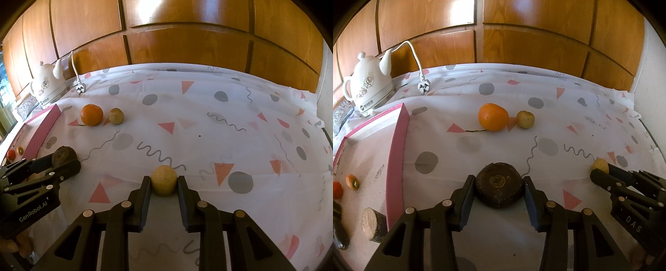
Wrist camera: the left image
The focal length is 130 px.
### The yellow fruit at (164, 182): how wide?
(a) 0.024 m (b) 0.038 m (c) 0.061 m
a

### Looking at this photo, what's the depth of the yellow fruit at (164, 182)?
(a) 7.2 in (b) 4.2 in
b

